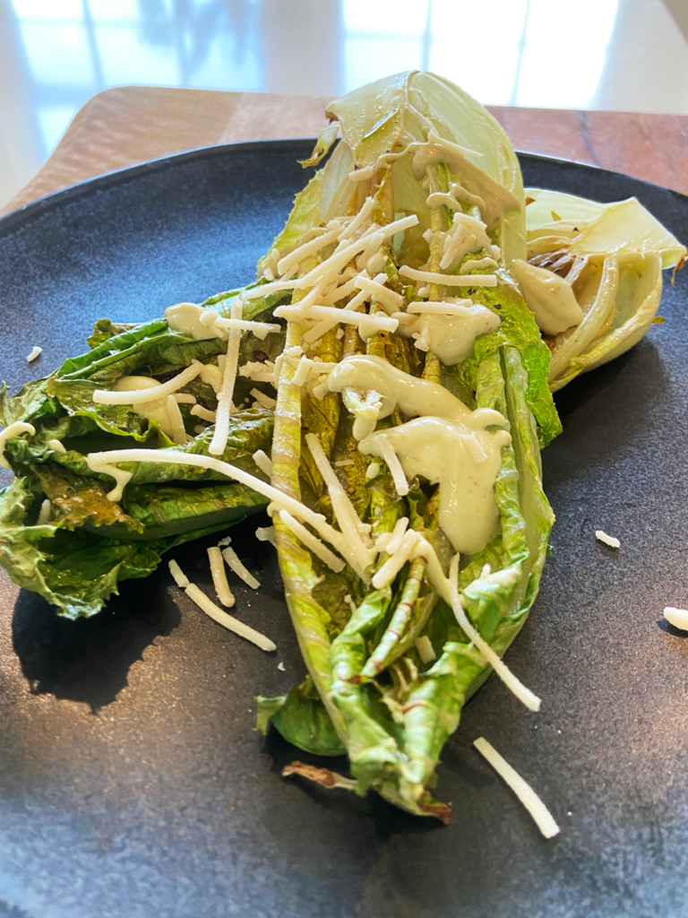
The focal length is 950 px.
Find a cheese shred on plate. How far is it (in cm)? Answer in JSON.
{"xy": [219, 611], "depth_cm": 20.1}
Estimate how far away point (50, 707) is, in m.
0.184
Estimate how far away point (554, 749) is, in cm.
18.1
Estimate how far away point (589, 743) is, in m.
0.182
